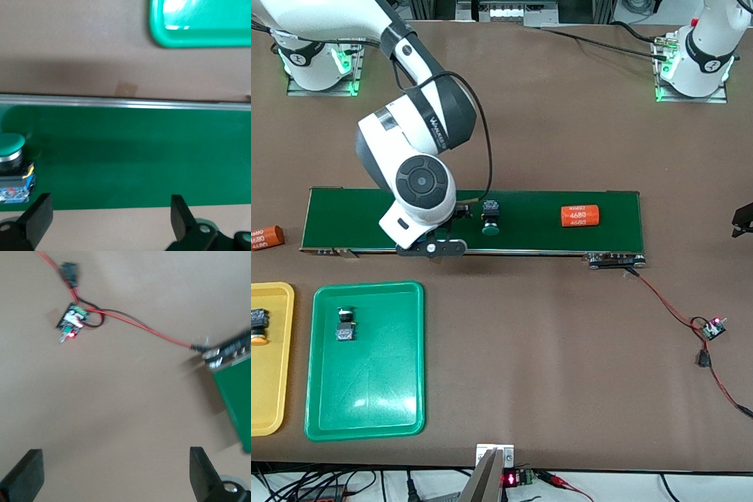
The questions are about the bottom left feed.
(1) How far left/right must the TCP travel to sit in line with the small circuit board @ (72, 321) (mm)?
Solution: Looks like 89 millimetres left.
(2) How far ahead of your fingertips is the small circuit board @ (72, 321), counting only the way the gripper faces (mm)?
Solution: The small circuit board @ (72, 321) is 251 millimetres ahead.
